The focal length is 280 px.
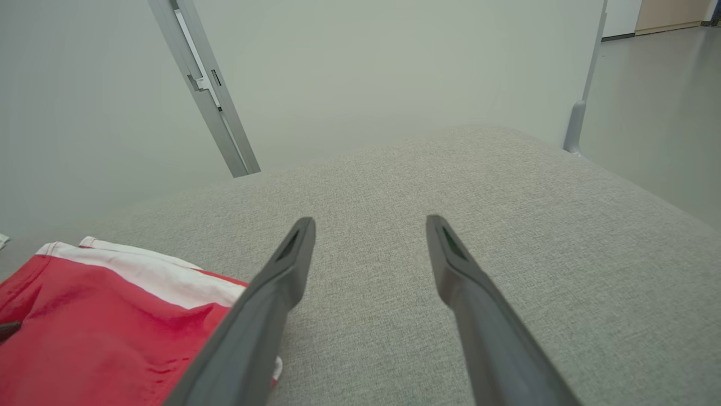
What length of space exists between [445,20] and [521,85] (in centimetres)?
29.3

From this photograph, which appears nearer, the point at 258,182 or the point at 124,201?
the point at 258,182

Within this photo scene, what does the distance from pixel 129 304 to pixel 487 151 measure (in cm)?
41.8

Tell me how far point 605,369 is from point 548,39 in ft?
2.741

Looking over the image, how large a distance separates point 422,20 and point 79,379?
775 mm

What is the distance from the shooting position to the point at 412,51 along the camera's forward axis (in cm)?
66.4

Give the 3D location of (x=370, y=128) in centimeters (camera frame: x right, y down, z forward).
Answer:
(2.9, -19.4, 74.5)

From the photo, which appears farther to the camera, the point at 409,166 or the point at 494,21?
the point at 494,21

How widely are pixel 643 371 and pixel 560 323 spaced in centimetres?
4.4

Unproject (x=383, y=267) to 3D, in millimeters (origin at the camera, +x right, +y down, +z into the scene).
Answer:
(20, 55, 230)

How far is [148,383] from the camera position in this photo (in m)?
0.170

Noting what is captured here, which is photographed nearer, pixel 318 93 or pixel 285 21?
pixel 285 21

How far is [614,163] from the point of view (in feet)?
4.234

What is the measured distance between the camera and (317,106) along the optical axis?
2.265 ft

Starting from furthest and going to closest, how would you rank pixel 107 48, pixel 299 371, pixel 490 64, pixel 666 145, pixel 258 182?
pixel 666 145 > pixel 490 64 > pixel 107 48 > pixel 258 182 > pixel 299 371

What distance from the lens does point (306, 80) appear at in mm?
655

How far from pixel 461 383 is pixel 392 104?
0.667 metres

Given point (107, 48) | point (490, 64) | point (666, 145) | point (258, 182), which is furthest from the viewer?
point (666, 145)

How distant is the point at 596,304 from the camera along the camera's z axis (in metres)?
0.178

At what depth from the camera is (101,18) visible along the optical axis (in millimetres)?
521

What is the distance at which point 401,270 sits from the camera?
0.740ft

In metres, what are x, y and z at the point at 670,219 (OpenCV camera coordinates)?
(0.267, 0.016, 0.228)

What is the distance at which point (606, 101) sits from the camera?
1.738m
